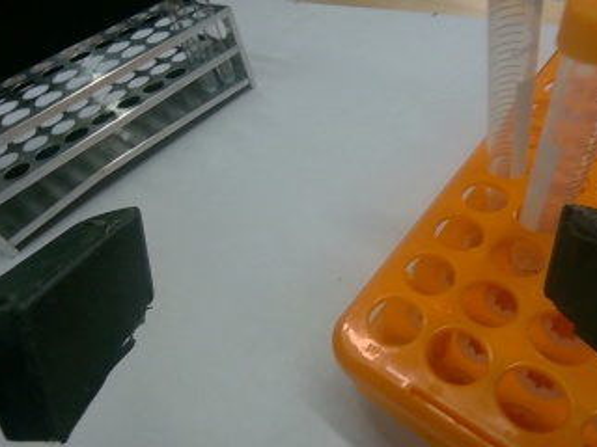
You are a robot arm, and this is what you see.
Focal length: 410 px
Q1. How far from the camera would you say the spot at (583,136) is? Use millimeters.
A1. I'd estimate 110 mm.

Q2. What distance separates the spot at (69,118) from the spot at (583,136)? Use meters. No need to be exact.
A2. Somewhere around 0.33 m.

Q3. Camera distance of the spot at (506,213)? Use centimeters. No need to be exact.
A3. Around 15 cm.

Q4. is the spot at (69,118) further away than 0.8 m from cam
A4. No

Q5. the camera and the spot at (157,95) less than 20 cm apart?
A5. No

